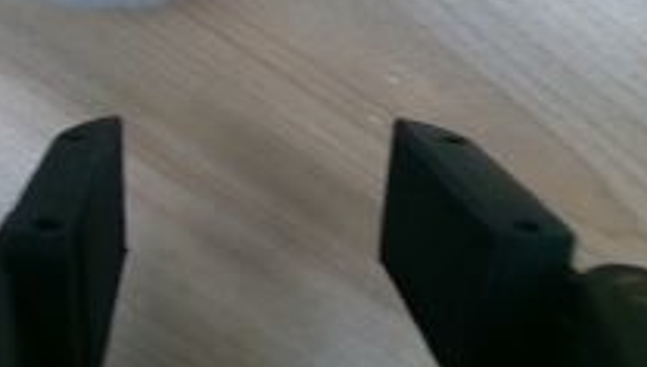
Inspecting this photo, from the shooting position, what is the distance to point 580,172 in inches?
5.57

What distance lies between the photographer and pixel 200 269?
130 mm

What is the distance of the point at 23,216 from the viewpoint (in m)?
0.072

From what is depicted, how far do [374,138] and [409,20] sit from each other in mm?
23

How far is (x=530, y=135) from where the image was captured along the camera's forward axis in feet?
0.453

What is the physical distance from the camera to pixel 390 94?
0.432ft

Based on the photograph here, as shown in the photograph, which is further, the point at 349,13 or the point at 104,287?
the point at 349,13

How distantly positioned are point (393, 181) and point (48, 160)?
0.050 metres

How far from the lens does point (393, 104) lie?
13.2cm

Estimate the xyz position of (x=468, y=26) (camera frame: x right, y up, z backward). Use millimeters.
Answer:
(26, 30, -132)

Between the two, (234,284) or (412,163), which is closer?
(412,163)

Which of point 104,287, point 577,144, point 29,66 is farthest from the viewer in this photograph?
point 577,144

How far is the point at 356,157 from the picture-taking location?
13.2cm

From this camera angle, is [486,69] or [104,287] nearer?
[104,287]

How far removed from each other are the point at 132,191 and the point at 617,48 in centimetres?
9.6

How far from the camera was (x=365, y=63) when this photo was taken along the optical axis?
0.130 m

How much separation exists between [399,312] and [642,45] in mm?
69

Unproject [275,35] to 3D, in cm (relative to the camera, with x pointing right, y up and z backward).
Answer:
(-0.9, 2.8, -12.6)

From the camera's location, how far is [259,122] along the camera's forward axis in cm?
12.8

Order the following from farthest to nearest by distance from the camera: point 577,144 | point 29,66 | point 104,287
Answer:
point 577,144 > point 29,66 > point 104,287

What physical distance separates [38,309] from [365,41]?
8.1 centimetres

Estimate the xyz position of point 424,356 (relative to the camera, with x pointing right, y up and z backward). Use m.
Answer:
(0.019, -0.034, -0.142)

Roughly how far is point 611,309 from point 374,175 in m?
0.063
